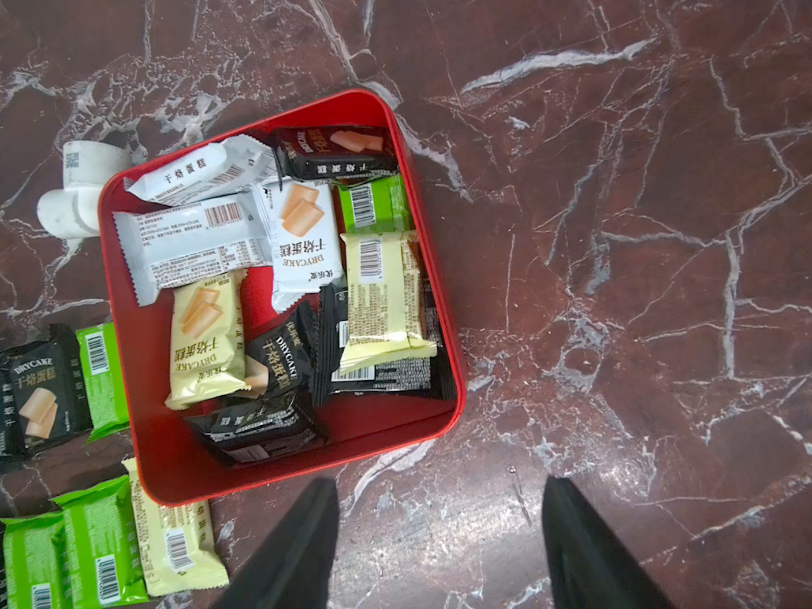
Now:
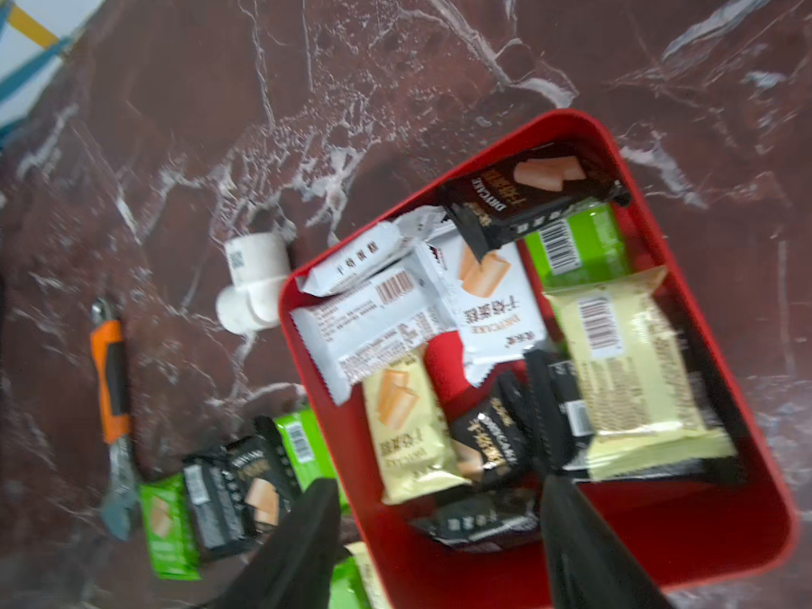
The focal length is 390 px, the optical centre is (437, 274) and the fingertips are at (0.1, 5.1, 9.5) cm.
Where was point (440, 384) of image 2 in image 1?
[249, 309]
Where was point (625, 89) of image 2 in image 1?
[434, 107]
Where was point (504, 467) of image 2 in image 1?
[285, 381]
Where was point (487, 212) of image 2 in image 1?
[296, 150]
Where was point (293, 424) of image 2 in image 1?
[95, 334]
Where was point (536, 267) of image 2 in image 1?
[344, 219]
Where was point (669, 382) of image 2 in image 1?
[407, 304]
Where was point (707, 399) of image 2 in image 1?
[435, 327]
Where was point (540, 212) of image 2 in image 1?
[338, 161]
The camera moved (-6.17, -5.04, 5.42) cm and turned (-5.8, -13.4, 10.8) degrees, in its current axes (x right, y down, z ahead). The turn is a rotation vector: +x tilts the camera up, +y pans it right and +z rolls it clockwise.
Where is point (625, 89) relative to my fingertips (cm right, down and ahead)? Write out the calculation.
Match in image 1: (434, 107)
Lens distortion: small
Without the rotation = (434, 107) rotated by (5.8, 13.4, -10.8) degrees = (491, 50)
Disparity in x = 491 - 625 = -134 px
Pixels from centre = 491 - 437 = 54 px
Depth = (focal length · move right - pixels from centre · move ahead) / disparity = (390 · (-6.17) - 54 · 5.42) / (-134) = (-2406.3 - 292.68) / (-134) = -2698.98 / (-134) = 20.1 cm
Right of the camera ≈ 9.7 cm
Down from the camera ≈ -8.9 cm
Offset = (right, down, depth) - fingertips = (9.7, -8.9, 20.1) - (0.1, 5.1, 9.5) = (9.6, -14.0, 10.6) cm
Is that point where the fingertips would close? no
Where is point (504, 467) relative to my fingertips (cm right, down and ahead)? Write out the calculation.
Match in image 1: (285, 381)
Lens distortion: small
Without the rotation = (285, 381) rotated by (5.8, 13.4, -10.8) degrees = (402, 351)
Disparity in y = 351 - 467 = -116 px
Pixels from centre = 351 - 274 = 77 px
Depth = (focal length · move down - pixels from centre · move ahead) / disparity = (390 · (-5.04) - 77 · 5.42) / (-116) = (-1965.6 - 417.34) / (-116) = -2382.94 / (-116) = 20.5 cm
Right of the camera ≈ 3.5 cm
Down from the camera ≈ 9.5 cm
Offset = (right, down, depth) - fingertips = (3.5, 9.5, 20.5) - (0.1, 5.1, 9.5) = (3.4, 4.4, 11.0) cm
Is that point where the fingertips would close? no
